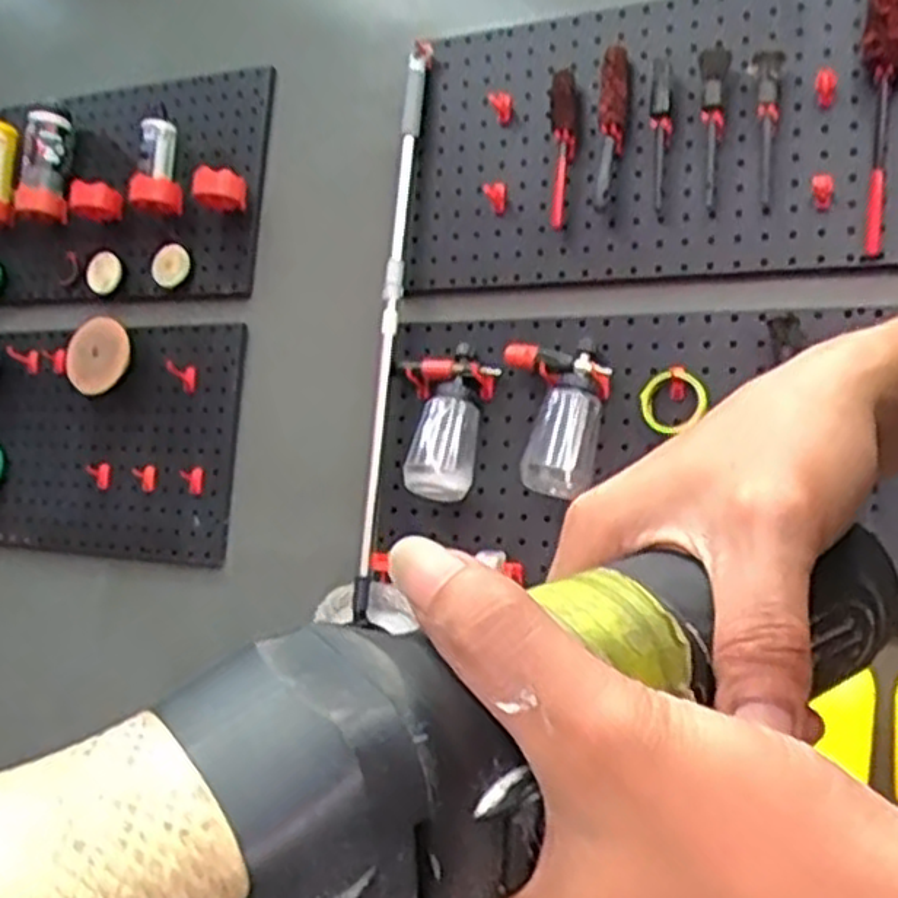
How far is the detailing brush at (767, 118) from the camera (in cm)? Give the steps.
Opposite edges: (776, 50), (762, 212)
Physical size across the view: about 22.9 cm
Size in pixels = sqrt((776 - 762)^2 + (212 - 50)^2) = 163 px
Focal length: about 940 px
Distance = focal length * physical size / size in pixels = 940 * 22.9 / 163 = 132.1 cm
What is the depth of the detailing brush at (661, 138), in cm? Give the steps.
Opposite edges: (661, 58), (660, 220)
Physical size across the view: about 24.0 cm
Size in pixels = sqrt((661 - 660)^2 + (220 - 58)^2) = 162 px
Distance = focal length * physical size / size in pixels = 940 * 24.0 / 162 = 139.3 cm
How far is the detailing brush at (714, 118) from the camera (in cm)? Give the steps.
Opposite edges: (715, 43), (714, 214)
Physical size across the view: about 24.7 cm
Size in pixels = sqrt((715 - 714)^2 + (214 - 43)^2) = 171 px
Distance = focal length * physical size / size in pixels = 940 * 24.7 / 171 = 135.8 cm
